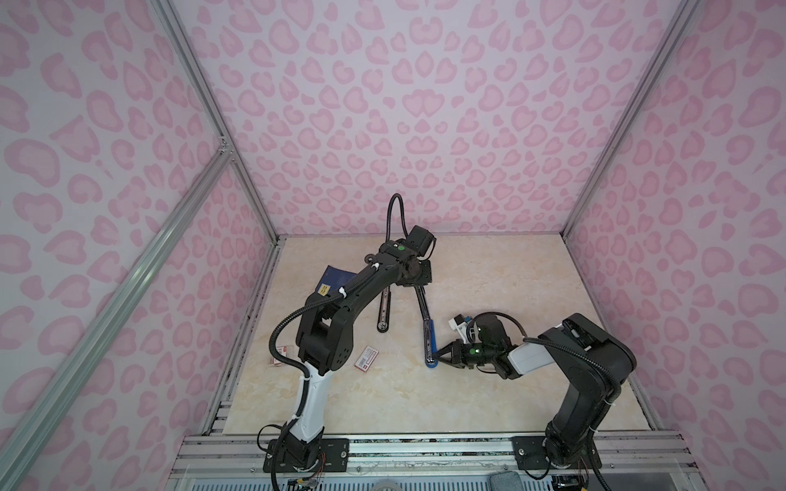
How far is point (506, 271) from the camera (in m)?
1.119
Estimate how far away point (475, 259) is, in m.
1.157
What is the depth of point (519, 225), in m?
1.239
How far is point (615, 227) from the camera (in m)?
1.015
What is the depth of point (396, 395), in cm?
84.5
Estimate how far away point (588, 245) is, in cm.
115.0
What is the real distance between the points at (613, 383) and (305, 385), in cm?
52.6
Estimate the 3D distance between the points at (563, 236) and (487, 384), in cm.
72.9
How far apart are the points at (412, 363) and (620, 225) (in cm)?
79.5
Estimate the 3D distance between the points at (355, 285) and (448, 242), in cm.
69.2
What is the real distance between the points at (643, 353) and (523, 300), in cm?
35.6
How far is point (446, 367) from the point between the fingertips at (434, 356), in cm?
4.3
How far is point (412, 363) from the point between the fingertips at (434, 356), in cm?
7.1
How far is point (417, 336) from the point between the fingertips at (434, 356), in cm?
8.9
